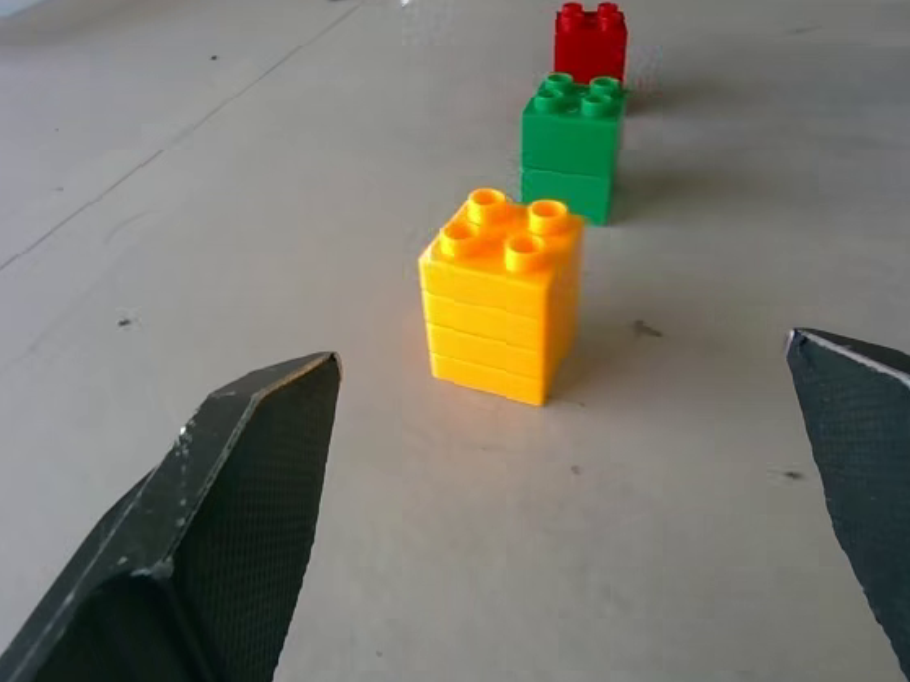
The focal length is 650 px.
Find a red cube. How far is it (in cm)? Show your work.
Pixel: (591, 38)
Endpoints: (555, 43), (625, 43)
Size in pixels = 625 - 555 = 70 px
Physical size ≈ 2.9 cm
Distance = focal length · physical size / size in pixels = 650 · 2.9 / 70 = 26.9 cm
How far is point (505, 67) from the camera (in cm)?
31.0
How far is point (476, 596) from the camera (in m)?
0.117
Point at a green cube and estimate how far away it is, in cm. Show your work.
Pixel: (568, 121)
Endpoints: (521, 118), (620, 129)
Size in pixels = √((620 - 521)² + (129 - 118)²) = 100 px
Physical size ≈ 3.2 cm
Distance = focal length · physical size / size in pixels = 650 · 3.2 / 100 = 20.8 cm
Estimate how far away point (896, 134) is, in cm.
25.7
